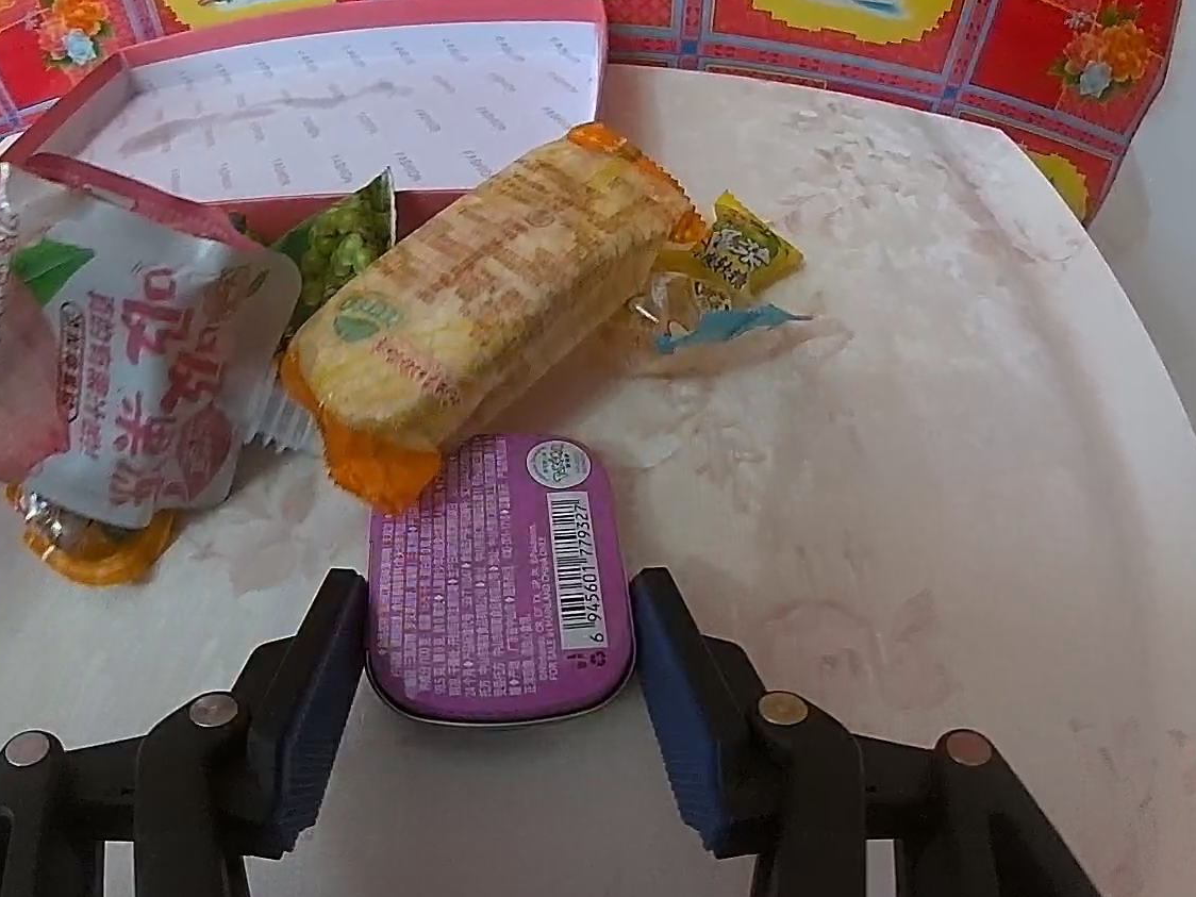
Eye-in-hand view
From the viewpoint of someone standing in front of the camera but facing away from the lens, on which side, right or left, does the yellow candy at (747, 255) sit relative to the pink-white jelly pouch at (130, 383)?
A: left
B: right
B

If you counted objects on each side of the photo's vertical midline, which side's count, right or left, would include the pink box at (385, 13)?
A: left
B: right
A

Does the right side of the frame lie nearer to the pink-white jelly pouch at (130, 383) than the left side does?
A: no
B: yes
A

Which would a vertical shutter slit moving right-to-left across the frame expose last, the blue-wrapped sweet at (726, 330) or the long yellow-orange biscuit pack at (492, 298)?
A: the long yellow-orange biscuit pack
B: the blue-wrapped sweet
A

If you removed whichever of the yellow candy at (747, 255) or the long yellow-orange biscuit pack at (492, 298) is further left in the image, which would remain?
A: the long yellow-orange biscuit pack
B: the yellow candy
B

